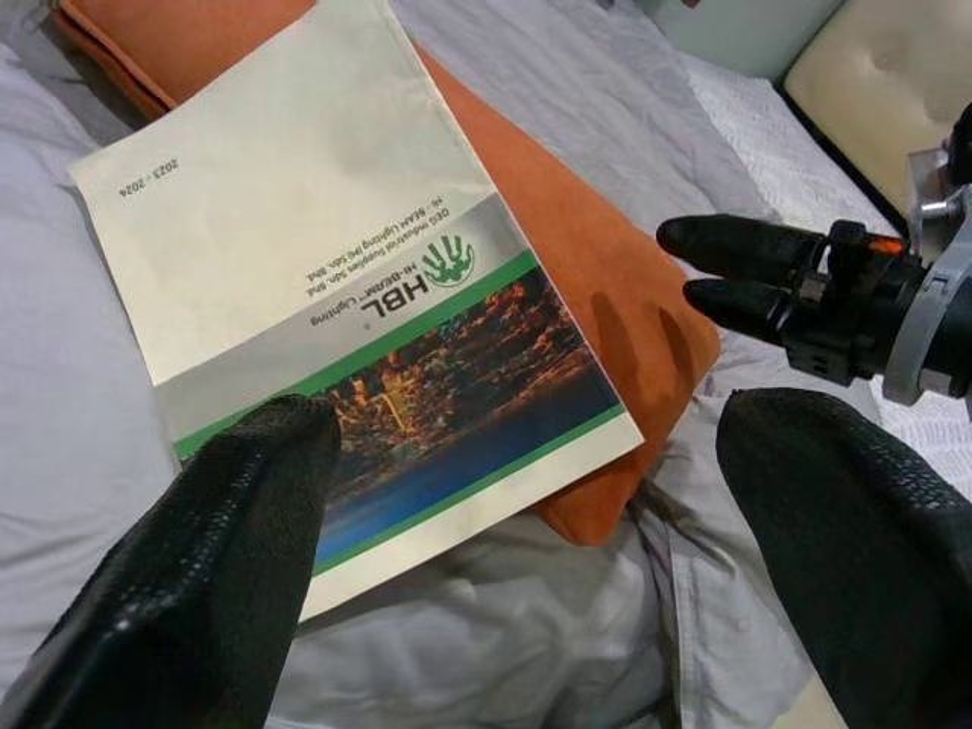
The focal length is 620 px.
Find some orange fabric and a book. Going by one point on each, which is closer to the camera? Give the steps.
Orange fabric: at (615, 280), depth: about 35.2 cm
Book: at (309, 234), depth: about 31.2 cm
Comparison: 31.2 < 35.2
Closer to the camera: book
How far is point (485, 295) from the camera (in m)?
0.30
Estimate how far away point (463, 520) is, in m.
0.29
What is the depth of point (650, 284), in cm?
36.5
